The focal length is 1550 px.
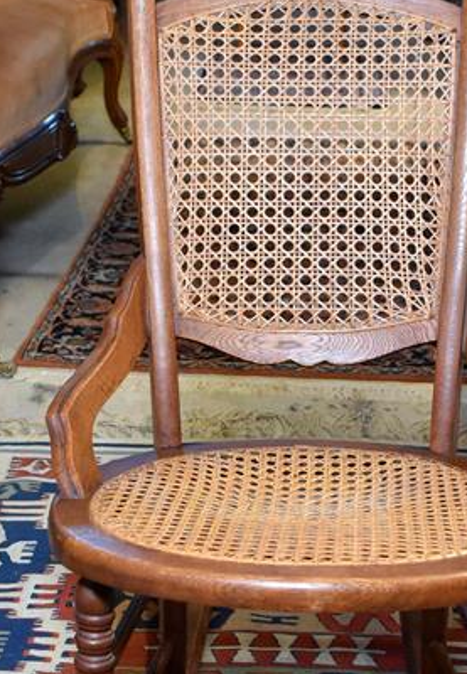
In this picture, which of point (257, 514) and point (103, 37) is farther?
point (103, 37)

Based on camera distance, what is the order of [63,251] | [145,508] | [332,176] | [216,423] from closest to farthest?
[145,508] → [332,176] → [216,423] → [63,251]

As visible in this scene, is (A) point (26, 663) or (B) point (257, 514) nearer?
(B) point (257, 514)

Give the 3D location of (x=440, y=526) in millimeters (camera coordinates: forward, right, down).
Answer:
(1850, 250, 228)

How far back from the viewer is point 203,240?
2.25 meters

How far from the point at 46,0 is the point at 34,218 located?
66cm

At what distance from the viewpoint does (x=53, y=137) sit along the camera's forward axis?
4.41 meters

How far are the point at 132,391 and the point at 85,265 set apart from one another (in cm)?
93

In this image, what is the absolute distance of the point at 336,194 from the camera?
226cm

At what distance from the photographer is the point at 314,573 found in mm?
1708

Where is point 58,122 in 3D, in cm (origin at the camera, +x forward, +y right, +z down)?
(446, -50, -61)

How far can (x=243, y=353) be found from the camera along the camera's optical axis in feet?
7.34

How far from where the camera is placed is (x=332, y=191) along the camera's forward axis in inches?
89.1

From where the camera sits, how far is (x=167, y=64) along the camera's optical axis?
2215 mm

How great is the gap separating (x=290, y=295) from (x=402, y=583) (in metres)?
0.72

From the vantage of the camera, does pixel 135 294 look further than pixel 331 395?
No

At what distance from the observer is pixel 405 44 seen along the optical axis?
86.9 inches

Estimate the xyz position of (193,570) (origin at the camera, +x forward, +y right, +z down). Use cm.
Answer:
(172, -5, 26)

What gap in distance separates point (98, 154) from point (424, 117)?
3.43 metres

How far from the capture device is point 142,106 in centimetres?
219

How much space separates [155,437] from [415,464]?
39cm

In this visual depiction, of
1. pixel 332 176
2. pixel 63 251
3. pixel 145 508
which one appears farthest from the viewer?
pixel 63 251

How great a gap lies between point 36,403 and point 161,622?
1265 millimetres
